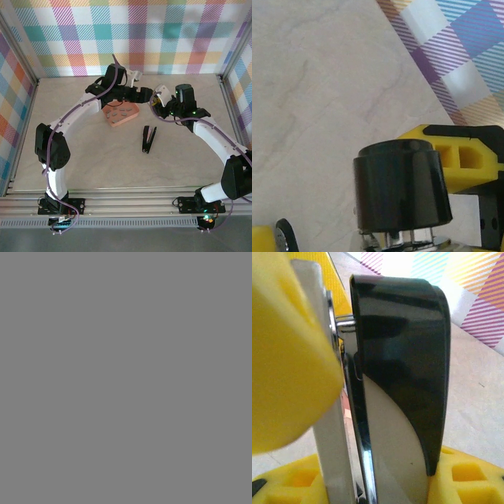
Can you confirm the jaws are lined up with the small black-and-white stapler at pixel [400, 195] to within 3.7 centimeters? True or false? True.
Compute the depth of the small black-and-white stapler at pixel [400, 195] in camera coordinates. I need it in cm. About 9 centimeters.
